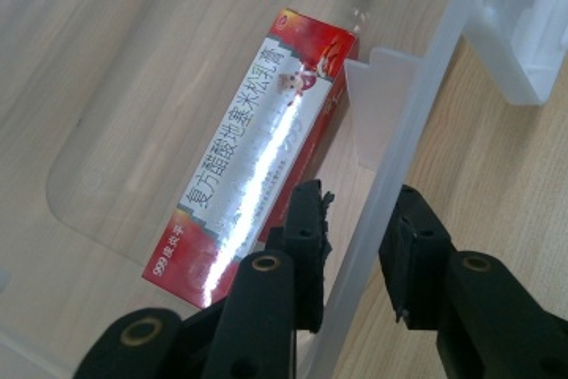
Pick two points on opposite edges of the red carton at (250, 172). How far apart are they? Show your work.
Actual size ≈ 13.9 cm
Opposite edges: (185, 299), (327, 25)
Size in the image = √((327 - 185)² + (299 - 25)²) = 309 px
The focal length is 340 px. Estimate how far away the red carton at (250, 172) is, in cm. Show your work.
Depth = focal length × actual size / size in the image = 340 × 13.9 / 309 = 15.3 cm
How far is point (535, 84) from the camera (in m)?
0.101
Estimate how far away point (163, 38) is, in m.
0.202
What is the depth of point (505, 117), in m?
0.173
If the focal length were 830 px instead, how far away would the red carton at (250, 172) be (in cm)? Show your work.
Depth = focal length × actual size / size in the image = 830 × 13.9 / 309 = 37.3 cm
